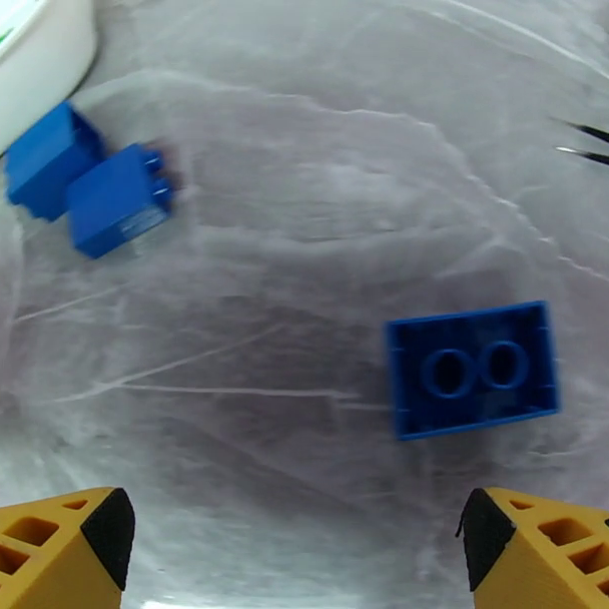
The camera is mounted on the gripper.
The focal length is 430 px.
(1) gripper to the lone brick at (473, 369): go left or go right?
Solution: right
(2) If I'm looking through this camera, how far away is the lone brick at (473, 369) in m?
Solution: ~0.105 m
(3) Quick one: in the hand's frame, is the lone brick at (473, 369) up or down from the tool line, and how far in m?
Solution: 0.022 m up
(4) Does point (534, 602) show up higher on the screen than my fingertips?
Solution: no
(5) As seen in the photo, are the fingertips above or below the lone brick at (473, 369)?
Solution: below
